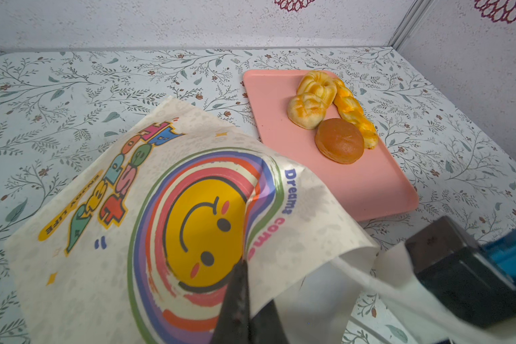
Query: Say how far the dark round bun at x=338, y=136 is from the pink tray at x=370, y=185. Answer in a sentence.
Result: Measured point to point, the dark round bun at x=338, y=136 and the pink tray at x=370, y=185 are 0.11 m apart.
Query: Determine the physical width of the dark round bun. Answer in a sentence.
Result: The dark round bun has a width of 0.10 m.
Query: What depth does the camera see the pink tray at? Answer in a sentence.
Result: In this image, the depth of the pink tray is roughly 0.43 m.
